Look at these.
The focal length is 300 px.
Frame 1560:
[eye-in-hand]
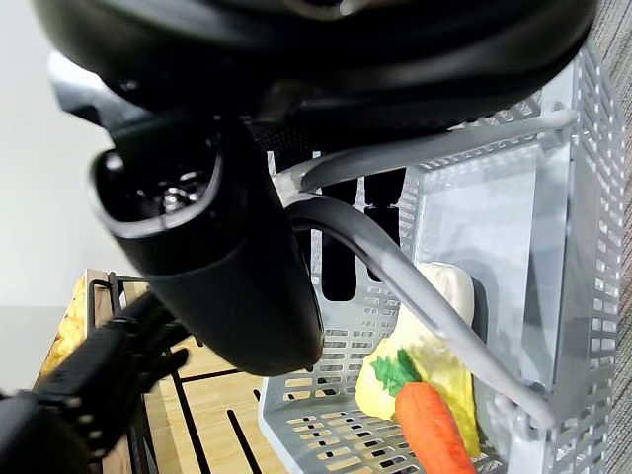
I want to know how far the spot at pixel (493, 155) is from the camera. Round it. 35 cm
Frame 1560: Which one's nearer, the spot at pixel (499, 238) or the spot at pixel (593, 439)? The spot at pixel (593, 439)
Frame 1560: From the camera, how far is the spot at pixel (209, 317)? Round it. 7 cm
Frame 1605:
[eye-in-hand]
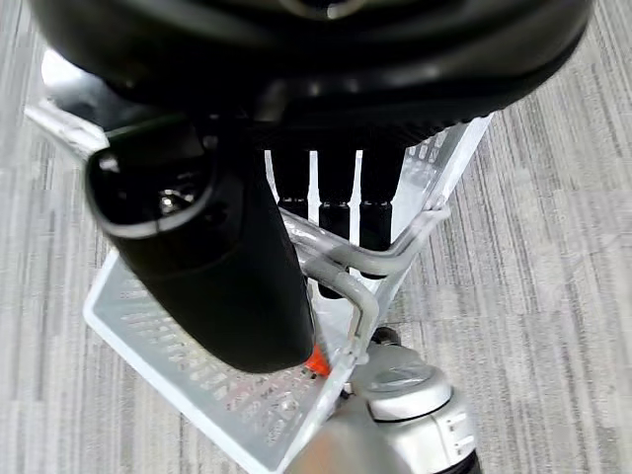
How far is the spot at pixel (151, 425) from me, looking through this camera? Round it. 65 cm
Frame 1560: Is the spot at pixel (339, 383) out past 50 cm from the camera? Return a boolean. False
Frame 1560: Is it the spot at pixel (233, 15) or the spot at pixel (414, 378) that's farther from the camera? The spot at pixel (414, 378)
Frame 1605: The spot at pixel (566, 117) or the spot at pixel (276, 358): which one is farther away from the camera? The spot at pixel (566, 117)
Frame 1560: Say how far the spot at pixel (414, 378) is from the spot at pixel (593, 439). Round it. 14 cm
